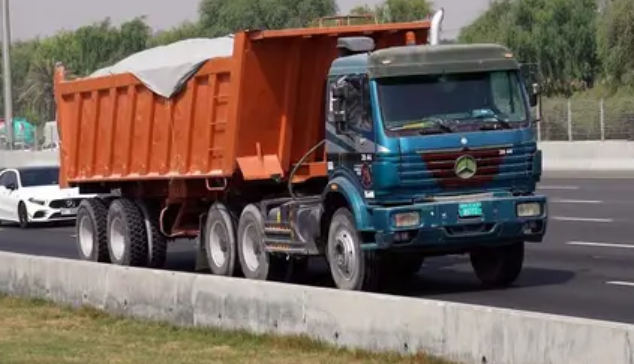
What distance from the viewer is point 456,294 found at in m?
21.7

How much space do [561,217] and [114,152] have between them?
30.8 ft

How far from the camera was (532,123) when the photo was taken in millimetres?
21735

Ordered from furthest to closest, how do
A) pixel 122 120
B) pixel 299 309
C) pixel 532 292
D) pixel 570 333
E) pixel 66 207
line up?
pixel 66 207, pixel 122 120, pixel 532 292, pixel 299 309, pixel 570 333

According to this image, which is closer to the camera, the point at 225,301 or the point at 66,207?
the point at 225,301

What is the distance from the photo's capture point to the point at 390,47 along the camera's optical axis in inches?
911

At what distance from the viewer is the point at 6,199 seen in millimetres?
39807

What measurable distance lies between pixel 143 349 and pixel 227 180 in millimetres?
6512

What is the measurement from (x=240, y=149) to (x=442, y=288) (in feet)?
10.3

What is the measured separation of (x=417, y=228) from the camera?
20.9 metres

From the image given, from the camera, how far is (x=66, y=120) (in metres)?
29.3

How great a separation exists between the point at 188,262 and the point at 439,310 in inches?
563

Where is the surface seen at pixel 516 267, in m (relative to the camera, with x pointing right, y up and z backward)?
(2.39, -1.03, -22.25)

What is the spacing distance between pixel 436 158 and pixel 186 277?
3.46 metres

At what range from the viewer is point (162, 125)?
25416 millimetres

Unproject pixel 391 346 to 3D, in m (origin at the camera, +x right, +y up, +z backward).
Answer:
(0.64, -1.42, -15.96)

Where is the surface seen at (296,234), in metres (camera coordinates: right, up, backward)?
(-0.25, -0.63, -22.41)

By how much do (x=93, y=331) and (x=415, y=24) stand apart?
672 centimetres

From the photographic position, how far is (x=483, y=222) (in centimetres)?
2119

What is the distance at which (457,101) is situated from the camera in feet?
70.7

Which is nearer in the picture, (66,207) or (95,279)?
(95,279)

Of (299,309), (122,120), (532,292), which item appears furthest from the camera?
(122,120)

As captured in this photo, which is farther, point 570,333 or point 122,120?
point 122,120
